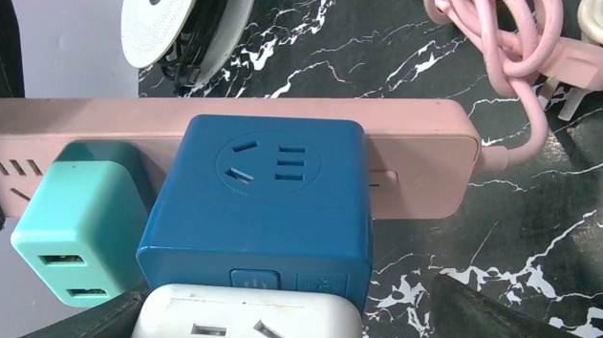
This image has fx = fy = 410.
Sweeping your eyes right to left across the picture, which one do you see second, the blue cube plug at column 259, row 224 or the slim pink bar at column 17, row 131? The slim pink bar.
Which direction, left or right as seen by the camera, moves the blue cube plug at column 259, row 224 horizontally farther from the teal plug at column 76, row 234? Right.
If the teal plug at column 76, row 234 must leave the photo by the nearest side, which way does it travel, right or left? Left.
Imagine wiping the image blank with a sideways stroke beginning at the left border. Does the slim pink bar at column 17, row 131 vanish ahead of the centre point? Yes.
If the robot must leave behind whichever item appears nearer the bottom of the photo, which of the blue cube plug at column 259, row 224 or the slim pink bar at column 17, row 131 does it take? The slim pink bar.
